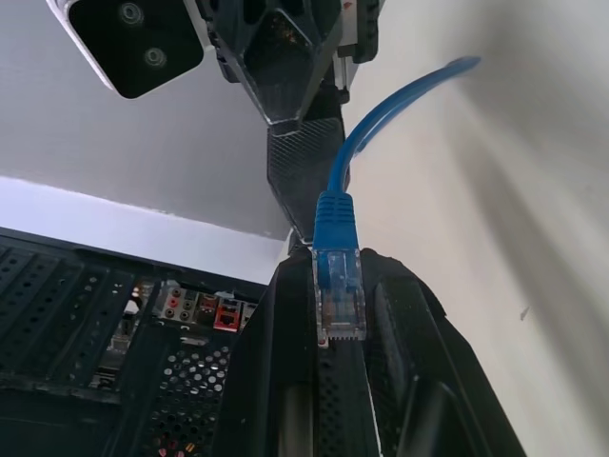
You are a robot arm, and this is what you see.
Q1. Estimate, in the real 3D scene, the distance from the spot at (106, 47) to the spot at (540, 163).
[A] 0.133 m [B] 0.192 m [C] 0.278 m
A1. B

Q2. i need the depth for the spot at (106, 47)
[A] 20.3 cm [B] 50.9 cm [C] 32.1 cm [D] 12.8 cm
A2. D

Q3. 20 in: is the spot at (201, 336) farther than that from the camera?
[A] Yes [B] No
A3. B

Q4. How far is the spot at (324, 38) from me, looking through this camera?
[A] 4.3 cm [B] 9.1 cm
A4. B

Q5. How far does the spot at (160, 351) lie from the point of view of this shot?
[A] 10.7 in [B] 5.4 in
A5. A

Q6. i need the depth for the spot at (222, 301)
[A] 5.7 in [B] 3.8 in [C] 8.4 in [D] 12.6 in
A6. D

